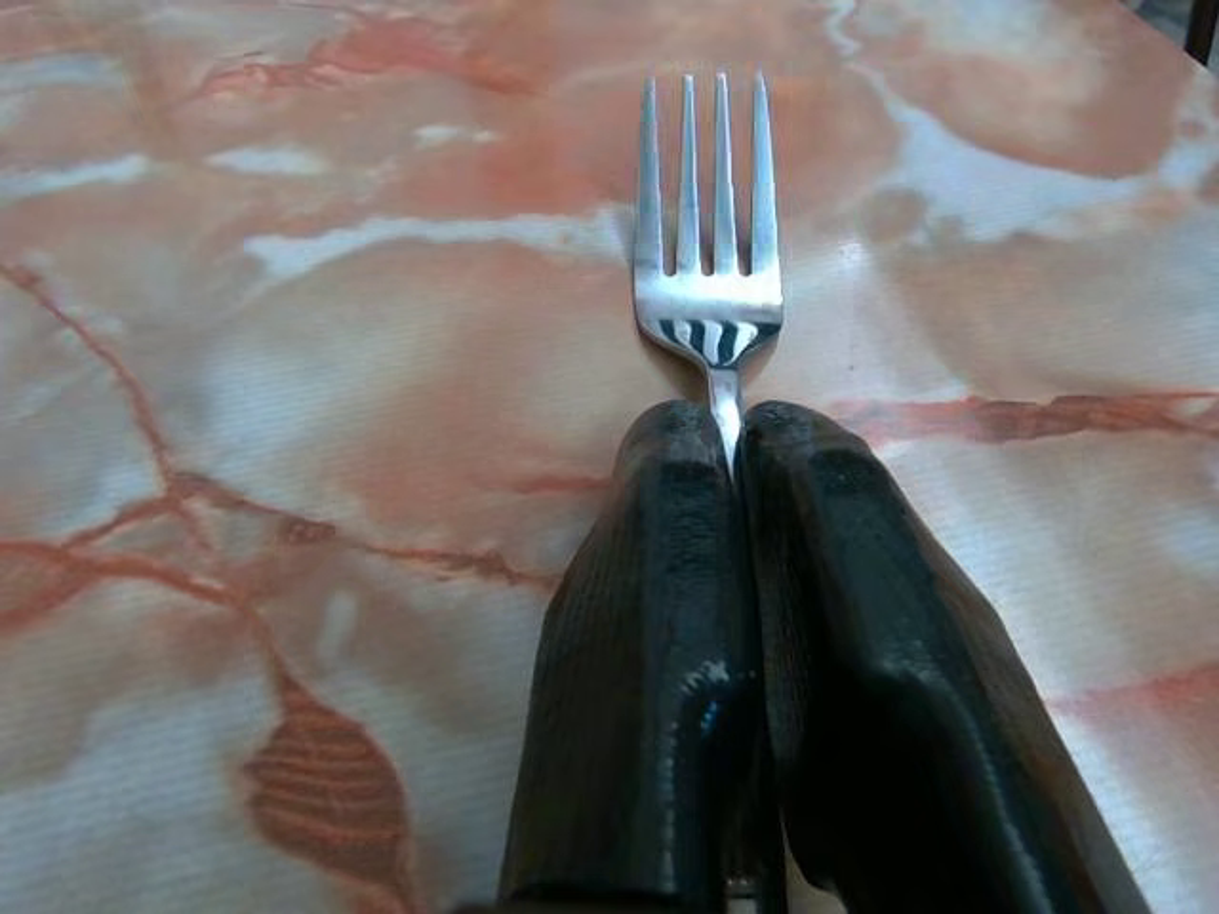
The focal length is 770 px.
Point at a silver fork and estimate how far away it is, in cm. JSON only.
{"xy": [713, 315], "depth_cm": 12.5}
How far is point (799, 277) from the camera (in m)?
0.129
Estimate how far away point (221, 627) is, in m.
0.096
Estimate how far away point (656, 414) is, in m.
0.109
